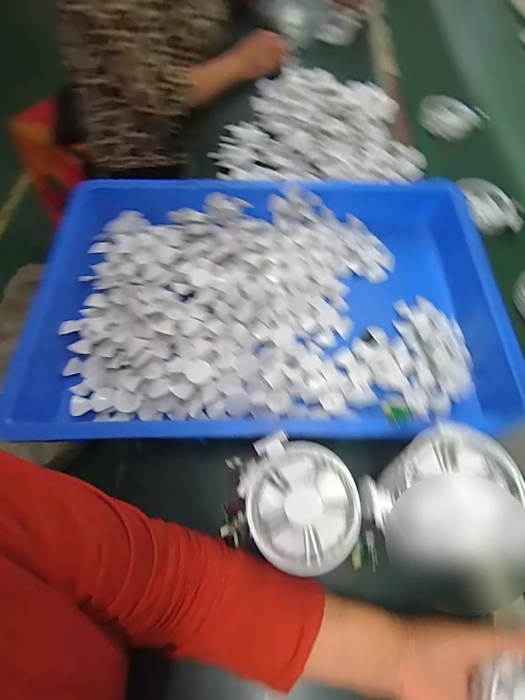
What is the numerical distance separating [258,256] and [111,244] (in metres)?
0.219

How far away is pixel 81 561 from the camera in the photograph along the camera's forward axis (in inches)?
8.58

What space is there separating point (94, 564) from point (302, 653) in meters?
0.210

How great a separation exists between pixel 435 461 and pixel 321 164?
53.9 centimetres

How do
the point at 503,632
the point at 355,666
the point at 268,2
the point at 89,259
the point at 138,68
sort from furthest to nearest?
the point at 268,2 → the point at 138,68 → the point at 89,259 → the point at 355,666 → the point at 503,632

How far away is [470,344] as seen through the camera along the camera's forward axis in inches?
18.84

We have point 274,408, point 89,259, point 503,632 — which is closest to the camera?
point 503,632

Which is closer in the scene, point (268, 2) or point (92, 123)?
point (92, 123)

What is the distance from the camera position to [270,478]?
314mm

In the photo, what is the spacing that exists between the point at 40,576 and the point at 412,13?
1.923 m

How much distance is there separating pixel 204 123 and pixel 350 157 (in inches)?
14.10

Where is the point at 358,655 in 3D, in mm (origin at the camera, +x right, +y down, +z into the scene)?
(86, 269, 314)

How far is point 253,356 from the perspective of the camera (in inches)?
17.89

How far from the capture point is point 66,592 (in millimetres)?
204

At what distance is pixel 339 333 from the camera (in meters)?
0.487

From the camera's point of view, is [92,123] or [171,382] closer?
[171,382]

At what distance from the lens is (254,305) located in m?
0.485

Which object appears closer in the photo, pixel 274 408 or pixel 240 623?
pixel 240 623

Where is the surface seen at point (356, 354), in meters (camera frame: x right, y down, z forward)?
(0.127, 0.005, 0.458)

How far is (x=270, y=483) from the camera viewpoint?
313 mm

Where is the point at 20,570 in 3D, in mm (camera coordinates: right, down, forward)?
(-116, 106, 179)

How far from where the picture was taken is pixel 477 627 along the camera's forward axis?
28.9cm

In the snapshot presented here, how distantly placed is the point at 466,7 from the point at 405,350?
63.58 inches
